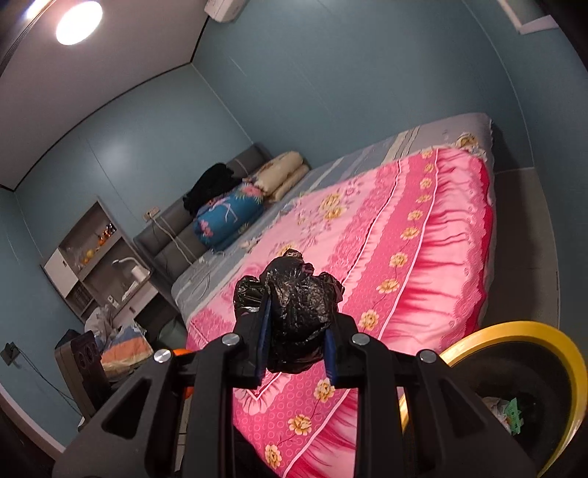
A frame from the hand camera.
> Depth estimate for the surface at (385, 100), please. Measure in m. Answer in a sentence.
It's 1.33 metres away.
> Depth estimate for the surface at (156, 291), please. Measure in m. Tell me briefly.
1.59 metres, roughly.
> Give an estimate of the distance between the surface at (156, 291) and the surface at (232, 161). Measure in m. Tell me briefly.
Approximately 1.65 metres.
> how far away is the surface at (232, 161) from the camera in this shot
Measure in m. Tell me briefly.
Roughly 2.47 metres.
